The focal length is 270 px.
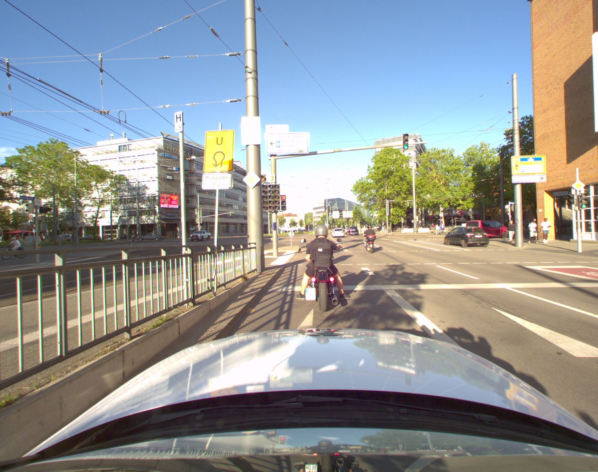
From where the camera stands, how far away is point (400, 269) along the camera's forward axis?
30.9 ft

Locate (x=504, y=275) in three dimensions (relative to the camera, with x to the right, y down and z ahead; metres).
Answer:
(6.36, 1.19, 7.91)

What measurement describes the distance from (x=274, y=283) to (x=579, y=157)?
884 inches

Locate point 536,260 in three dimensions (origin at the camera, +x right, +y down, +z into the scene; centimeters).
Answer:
(1019, 105, 1087)

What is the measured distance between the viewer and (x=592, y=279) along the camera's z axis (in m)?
6.97

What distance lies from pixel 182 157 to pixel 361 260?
9448 mm

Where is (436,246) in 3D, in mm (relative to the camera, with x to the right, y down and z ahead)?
(10410, 744, 19613)

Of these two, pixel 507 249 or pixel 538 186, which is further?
pixel 538 186

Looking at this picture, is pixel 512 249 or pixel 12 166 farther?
pixel 12 166

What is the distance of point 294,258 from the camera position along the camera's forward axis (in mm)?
13517

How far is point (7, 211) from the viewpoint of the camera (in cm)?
7427

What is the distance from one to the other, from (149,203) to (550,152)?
242 ft

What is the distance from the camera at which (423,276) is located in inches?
319

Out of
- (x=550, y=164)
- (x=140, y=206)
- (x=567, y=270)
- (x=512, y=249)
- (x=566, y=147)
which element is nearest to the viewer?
(x=567, y=270)

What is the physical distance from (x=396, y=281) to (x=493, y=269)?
4.36m

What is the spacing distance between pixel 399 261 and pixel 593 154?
16.2 metres

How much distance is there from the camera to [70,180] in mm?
52665

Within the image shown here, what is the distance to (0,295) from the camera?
1.84 metres

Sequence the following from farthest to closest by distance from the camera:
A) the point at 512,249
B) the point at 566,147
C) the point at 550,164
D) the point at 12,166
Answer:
the point at 12,166 > the point at 550,164 > the point at 566,147 > the point at 512,249

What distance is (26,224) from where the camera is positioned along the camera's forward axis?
268 feet

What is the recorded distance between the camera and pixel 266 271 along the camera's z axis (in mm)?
8960

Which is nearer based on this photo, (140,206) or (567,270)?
(567,270)

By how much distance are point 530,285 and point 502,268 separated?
125 inches
